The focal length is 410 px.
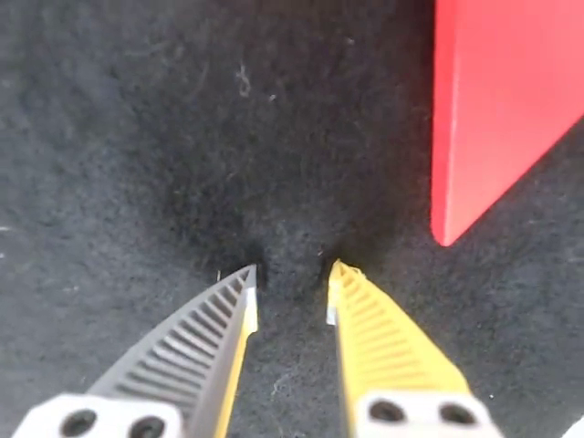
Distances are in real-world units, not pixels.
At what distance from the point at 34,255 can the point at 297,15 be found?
0.08 m

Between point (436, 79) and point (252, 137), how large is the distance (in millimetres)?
45

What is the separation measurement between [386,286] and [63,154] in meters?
0.09

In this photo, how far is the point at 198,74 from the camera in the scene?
89 millimetres

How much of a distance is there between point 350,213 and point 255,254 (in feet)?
0.09

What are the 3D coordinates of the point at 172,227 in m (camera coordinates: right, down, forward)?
(-0.028, 0.004, 0.106)

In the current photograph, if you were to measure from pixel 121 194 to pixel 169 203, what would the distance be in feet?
0.04

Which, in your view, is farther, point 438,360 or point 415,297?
point 415,297

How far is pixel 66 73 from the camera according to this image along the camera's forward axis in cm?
8.4

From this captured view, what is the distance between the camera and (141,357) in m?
0.09

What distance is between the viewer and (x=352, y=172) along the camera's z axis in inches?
4.18

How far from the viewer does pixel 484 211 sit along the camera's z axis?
0.357 ft

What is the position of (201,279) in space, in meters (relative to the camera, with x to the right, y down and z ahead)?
(-0.022, 0.018, 0.115)

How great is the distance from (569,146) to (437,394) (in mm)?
79

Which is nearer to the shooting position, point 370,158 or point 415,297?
point 370,158

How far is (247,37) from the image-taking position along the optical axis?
0.285ft

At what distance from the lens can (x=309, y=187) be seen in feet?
0.35

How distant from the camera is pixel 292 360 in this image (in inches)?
5.39

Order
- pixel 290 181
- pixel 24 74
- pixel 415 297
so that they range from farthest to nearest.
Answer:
pixel 415 297, pixel 290 181, pixel 24 74

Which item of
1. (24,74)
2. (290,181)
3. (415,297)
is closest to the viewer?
(24,74)

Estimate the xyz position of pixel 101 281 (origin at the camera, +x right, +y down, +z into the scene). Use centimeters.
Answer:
(-4.8, 1.8, 11.0)

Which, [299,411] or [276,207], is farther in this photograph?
[299,411]

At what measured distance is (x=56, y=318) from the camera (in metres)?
0.11
